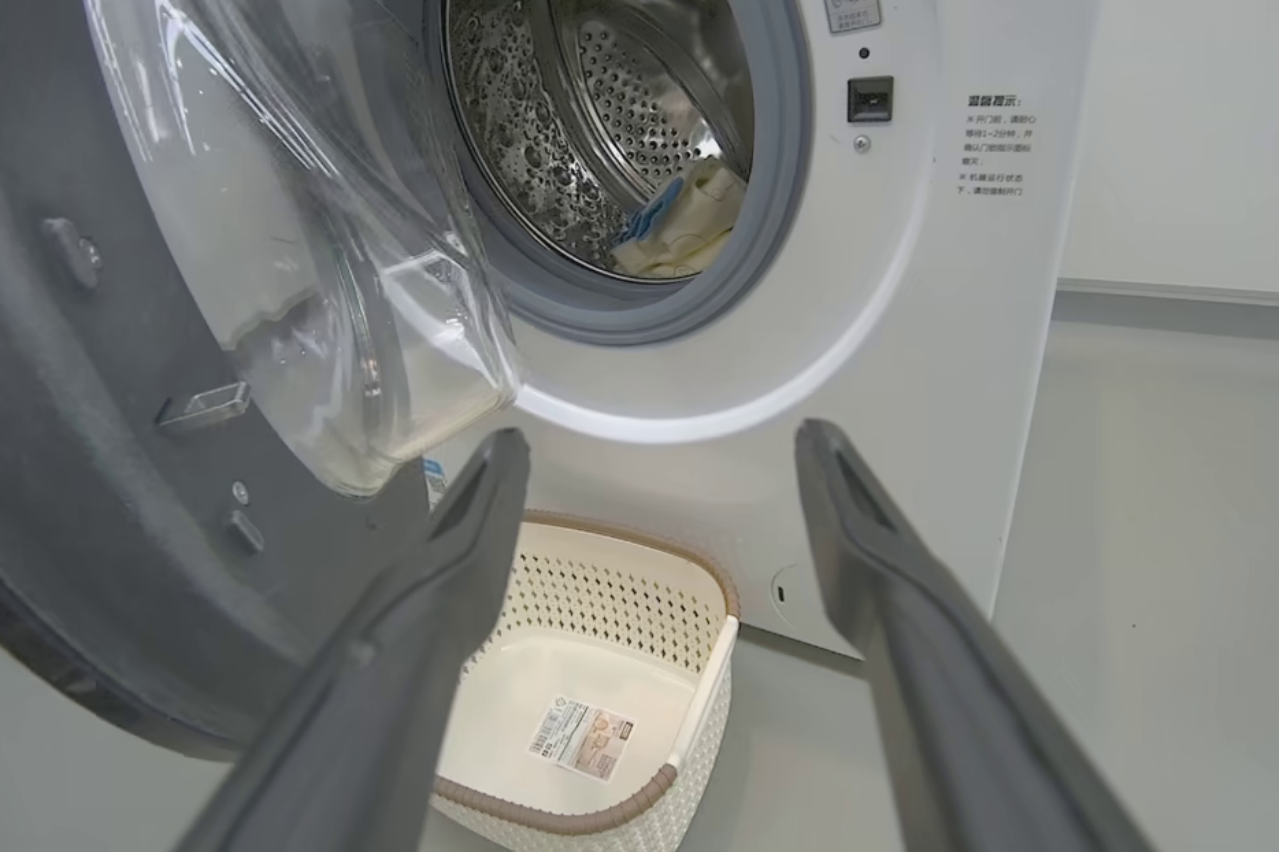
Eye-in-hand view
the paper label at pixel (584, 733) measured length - 0.072 m
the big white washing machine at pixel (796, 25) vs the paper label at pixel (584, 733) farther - the paper label
